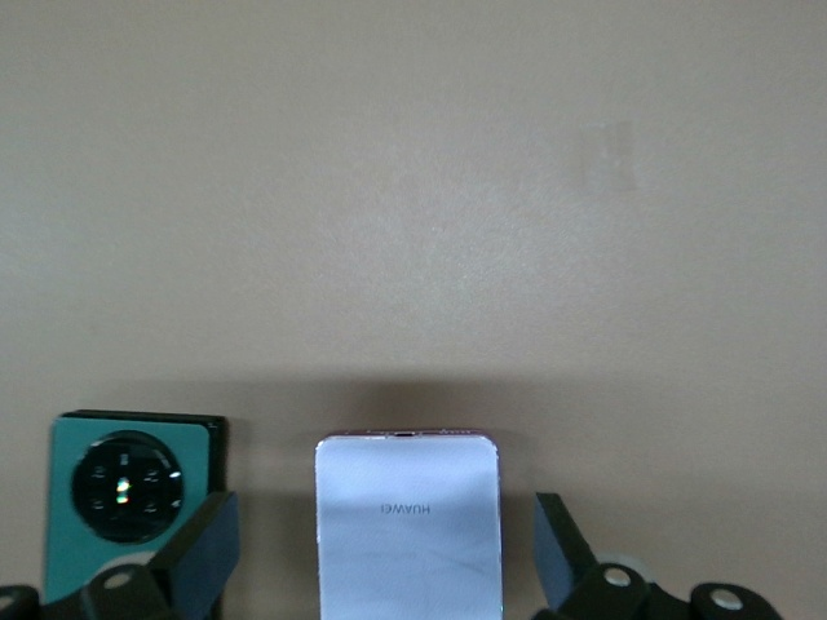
Suppose the green phone near x=123, y=499 and a cup placed at the exact middle of the image trade positions. Which way does the cup travel, right or left? -> left
If the pale phone near x=410, y=523 is towed to the right on screen, is it being pulled toward the green phone near x=123, y=499? -> no
